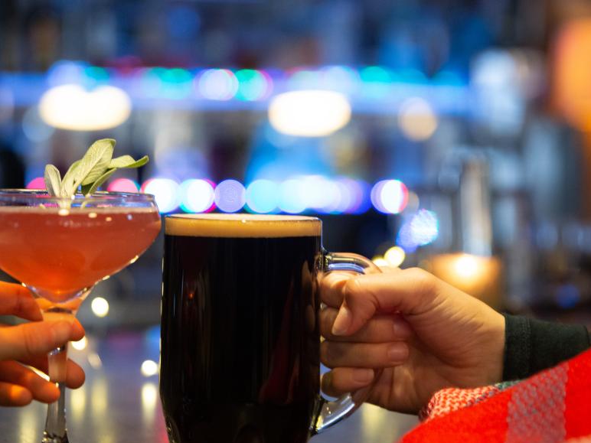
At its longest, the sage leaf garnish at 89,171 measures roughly 54 mm.
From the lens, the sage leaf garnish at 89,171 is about 764 mm away.
